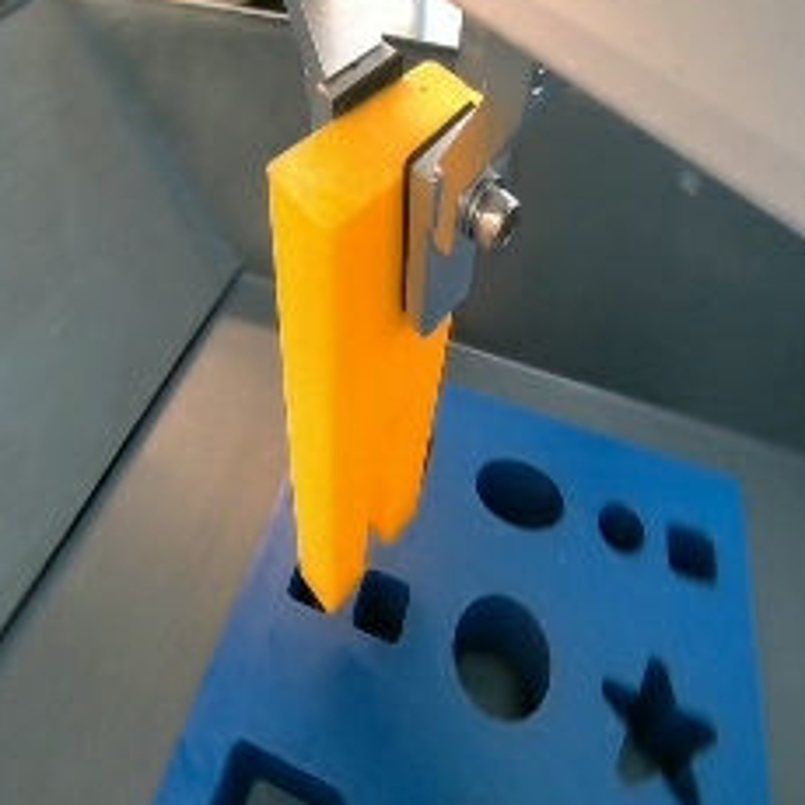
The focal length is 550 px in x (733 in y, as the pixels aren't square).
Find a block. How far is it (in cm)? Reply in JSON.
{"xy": [362, 383], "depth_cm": 15.4}
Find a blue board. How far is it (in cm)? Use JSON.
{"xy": [561, 621], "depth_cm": 24.9}
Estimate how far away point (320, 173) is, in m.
0.12
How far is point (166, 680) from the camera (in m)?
0.29
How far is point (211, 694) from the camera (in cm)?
23.5
